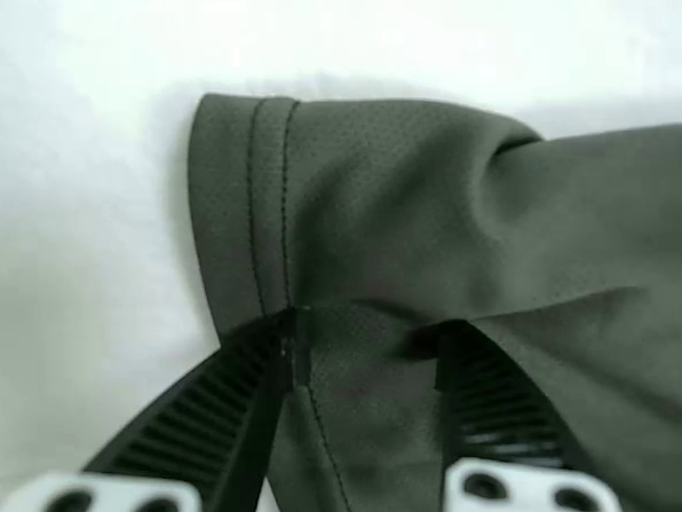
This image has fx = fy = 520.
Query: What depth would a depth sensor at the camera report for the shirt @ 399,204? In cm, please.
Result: That's 12.0 cm.
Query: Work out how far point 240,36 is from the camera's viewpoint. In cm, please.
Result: About 11.1 cm from the camera.
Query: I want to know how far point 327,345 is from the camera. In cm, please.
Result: That's 13.5 cm.
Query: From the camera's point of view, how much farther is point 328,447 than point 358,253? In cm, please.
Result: Point 328,447 is 2.2 cm farther back.
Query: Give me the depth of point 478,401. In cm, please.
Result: Maybe 9.6 cm.
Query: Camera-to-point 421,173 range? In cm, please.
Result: That's 11.7 cm.
